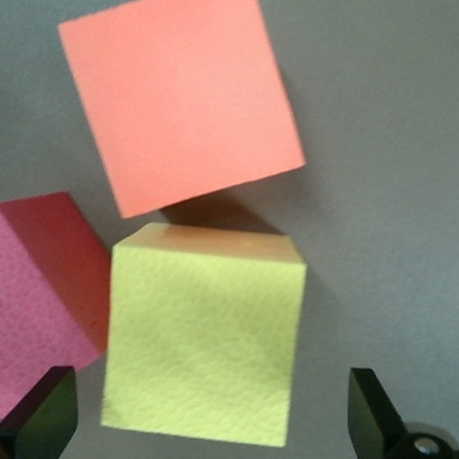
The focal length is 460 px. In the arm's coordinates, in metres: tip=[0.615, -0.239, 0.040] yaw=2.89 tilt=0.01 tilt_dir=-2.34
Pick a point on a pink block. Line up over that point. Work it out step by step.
Pink block: at (2, 303)
Where the gripper would land: (212, 394)
Gap right in the image: about -0.065 m
Gap up in the image: about 0.038 m
Image right, in the arm's axes = (cos(yaw), sin(yaw)) = (cos(2.89), sin(2.89)) = (-0.969, 0.249)
Image up, in the arm's axes = (-sin(yaw), cos(yaw)) = (-0.249, -0.969)
Move = gap right * image right + gap up * image up = -0.065 * (-0.969, 0.249) + 0.038 * (-0.249, -0.969) = (0.054, -0.053) m
New position = tip + move = (0.615, -0.239) + (0.054, -0.053) = (0.669, -0.292) m
Length of the move = sqrt(0.054^2 + (-0.053)^2) = 0.076 m
Lined up already (within 0.02 m)? 0.076 >= 0.02, so no
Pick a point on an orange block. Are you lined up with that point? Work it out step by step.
Orange block: at (175, 69)
Where the gripper would land: (212, 394)
Gap right in the image: about -0.008 m
Gap up in the image: about 0.108 m
Image right, in the arm's axes = (cos(yaw), sin(yaw)) = (cos(2.89), sin(2.89)) = (-0.969, 0.249)
Image up, in the arm's axes = (-sin(yaw), cos(yaw)) = (-0.249, -0.969)
Move = gap right * image right + gap up * image up = -0.008 * (-0.969, 0.249) + 0.108 * (-0.249, -0.969) = (-0.019, -0.107) m
New position = tip + move = (0.615, -0.239) + (-0.019, -0.107) = (0.596, -0.346) m
Length of the move = sqrt((-0.019)^2 + (-0.107)^2) = 0.109 m
Lined up (within 0.02 m)? 0.109 >= 0.02, so no
